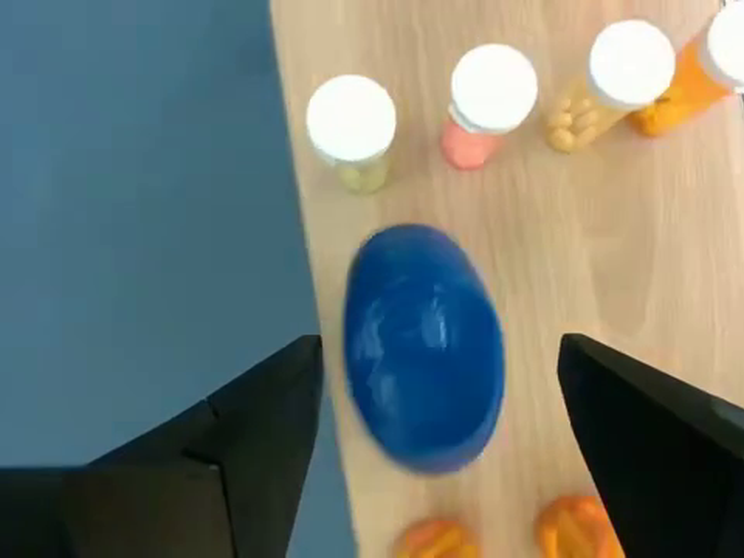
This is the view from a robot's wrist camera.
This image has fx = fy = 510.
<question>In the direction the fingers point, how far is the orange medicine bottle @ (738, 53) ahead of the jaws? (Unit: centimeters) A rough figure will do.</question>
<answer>7</answer>
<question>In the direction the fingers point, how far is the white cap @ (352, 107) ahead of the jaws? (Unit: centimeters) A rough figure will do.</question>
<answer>6</answer>
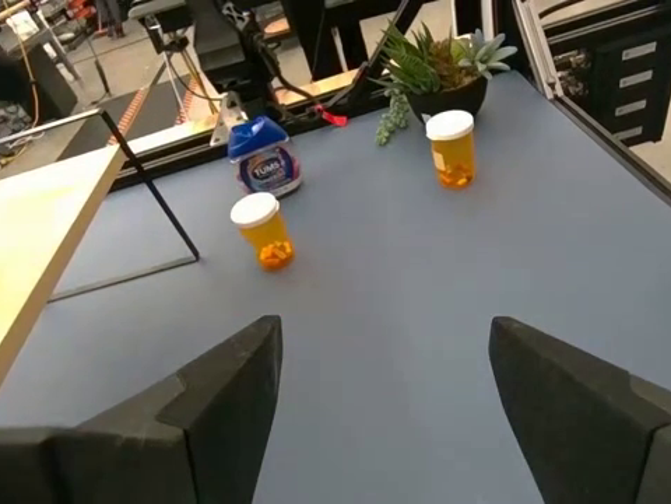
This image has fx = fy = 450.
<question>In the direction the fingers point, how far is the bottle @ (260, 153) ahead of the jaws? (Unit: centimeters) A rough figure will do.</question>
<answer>42</answer>
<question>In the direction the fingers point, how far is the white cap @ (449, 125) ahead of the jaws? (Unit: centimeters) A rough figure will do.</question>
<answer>36</answer>
